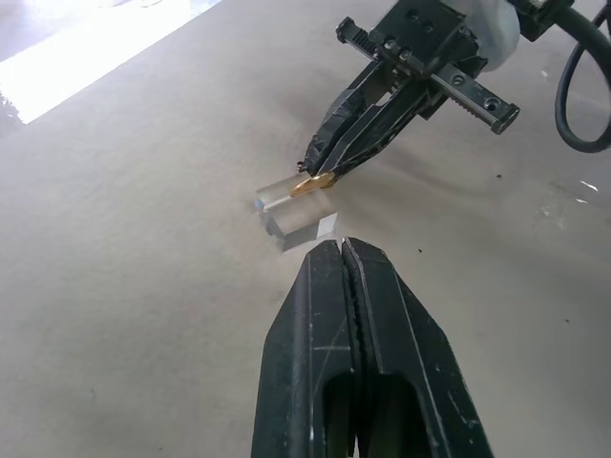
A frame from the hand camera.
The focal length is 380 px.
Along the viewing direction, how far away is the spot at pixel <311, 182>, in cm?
18.8 centimeters

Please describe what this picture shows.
A black gripper in the foreground points towards a clear, block-like object on a grey surface, while a second black robotic gripper reaches it with a small gold-coloured item at its fingertips.

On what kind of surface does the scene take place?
The scene takes place on a plain, greyish surface.

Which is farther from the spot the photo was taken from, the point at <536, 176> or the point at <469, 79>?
the point at <536, 176>

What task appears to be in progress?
Manipulating small objects with robotic grippers.

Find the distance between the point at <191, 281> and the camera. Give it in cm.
16.7 centimeters

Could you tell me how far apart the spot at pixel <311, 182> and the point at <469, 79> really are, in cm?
8.5 centimeters

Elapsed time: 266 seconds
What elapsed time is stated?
266 seconds

